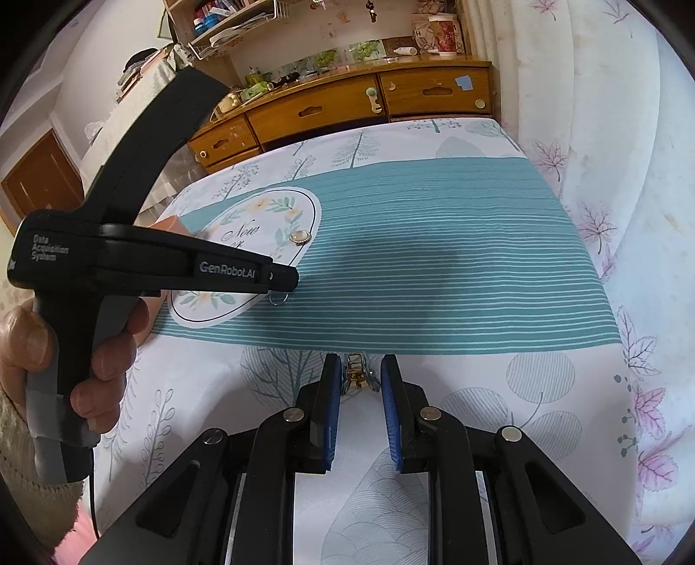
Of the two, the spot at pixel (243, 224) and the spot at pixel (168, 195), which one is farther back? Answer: The spot at pixel (168, 195)
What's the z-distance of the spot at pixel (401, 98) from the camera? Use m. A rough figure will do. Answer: Around 0.63 m
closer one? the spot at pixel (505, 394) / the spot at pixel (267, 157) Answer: The spot at pixel (505, 394)
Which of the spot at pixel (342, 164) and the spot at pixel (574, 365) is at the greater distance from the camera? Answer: The spot at pixel (342, 164)
